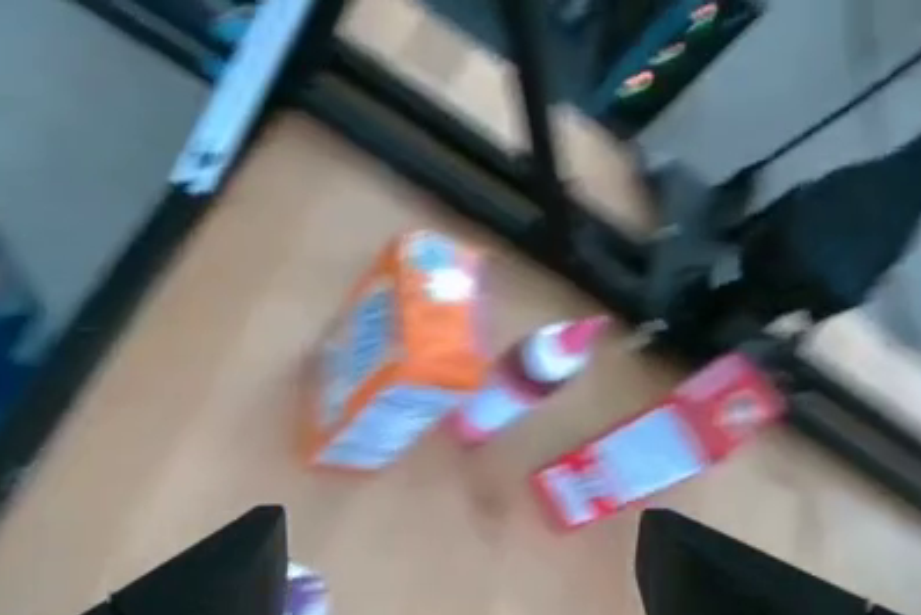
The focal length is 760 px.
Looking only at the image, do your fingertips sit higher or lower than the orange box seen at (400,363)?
In the image, the fingertips appear lower than the orange box seen at (400,363).
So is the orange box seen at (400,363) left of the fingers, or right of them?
Left, I think.
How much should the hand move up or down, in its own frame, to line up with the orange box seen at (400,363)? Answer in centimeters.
Shift 3.4 cm down.
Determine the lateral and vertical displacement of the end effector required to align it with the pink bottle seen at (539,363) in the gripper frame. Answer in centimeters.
You'd move 6.0 cm right and 5.6 cm down.
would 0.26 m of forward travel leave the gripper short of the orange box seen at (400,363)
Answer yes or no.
No
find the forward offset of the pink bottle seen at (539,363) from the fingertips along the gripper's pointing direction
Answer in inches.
About 11.0 in.
